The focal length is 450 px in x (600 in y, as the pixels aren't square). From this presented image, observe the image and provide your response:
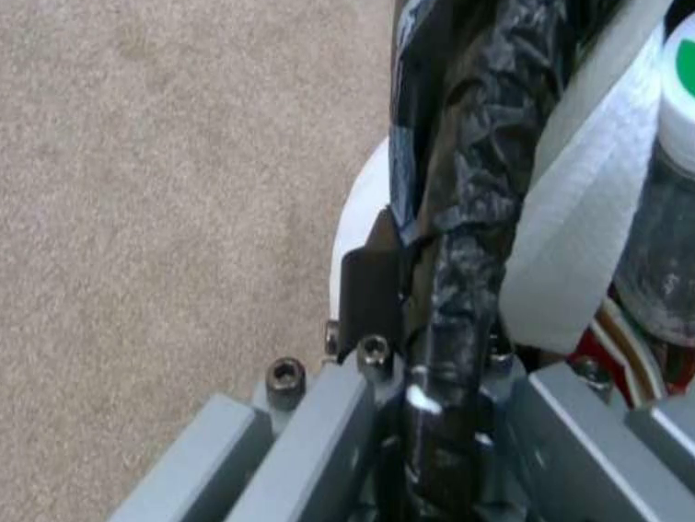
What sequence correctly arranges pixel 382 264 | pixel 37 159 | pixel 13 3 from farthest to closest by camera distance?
pixel 13 3 > pixel 37 159 > pixel 382 264

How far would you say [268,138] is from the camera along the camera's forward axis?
564 mm

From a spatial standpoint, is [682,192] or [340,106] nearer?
[682,192]

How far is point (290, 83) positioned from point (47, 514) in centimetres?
43.5

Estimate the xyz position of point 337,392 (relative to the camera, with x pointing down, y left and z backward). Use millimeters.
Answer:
(19, 2, -87)

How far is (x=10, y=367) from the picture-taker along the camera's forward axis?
15.76 inches

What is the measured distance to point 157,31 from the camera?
55.7cm

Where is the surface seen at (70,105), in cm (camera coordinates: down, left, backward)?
(-12.6, 29.9, -49.1)

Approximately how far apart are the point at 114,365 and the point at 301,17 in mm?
429

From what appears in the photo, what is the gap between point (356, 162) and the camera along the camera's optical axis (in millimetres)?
598

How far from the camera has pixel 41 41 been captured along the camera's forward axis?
0.50m

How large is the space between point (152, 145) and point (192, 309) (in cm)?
15.3

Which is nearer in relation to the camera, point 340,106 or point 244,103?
point 244,103

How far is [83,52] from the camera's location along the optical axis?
51.4 cm

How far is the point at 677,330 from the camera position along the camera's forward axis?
14.8 centimetres

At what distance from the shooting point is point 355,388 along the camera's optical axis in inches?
3.45

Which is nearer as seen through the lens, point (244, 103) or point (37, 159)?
point (37, 159)

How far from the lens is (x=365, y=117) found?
0.63m

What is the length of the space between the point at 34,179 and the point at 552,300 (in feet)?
1.63

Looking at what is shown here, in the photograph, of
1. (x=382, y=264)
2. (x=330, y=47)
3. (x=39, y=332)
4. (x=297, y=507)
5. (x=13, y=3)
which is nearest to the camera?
(x=297, y=507)

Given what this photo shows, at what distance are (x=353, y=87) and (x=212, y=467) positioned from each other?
0.60m

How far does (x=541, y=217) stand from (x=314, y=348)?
39.6cm

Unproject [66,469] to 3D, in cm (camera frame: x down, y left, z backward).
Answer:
(13.2, 23.7, -39.1)
